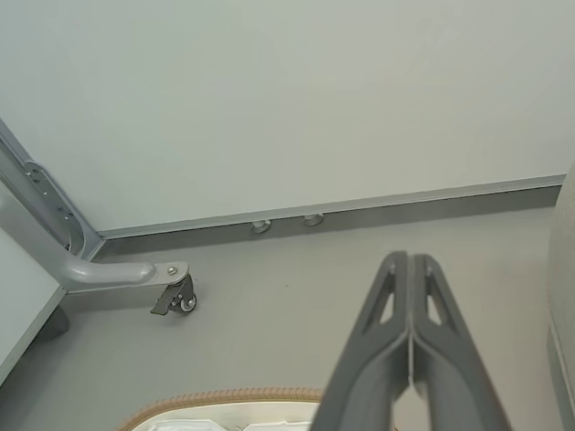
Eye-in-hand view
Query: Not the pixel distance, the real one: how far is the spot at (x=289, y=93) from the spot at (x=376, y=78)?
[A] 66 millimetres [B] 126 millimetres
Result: [B] 126 millimetres
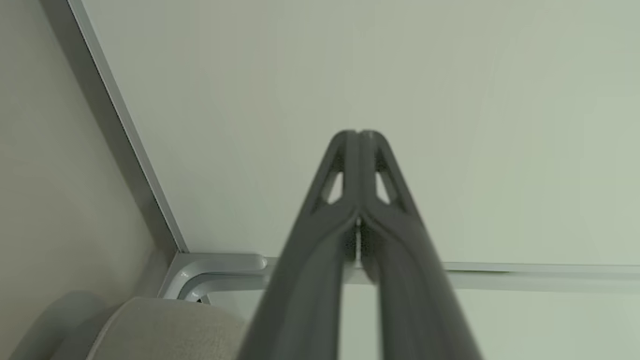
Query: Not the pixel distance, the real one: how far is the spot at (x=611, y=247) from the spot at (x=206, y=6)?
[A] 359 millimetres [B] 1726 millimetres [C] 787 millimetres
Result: [C] 787 millimetres
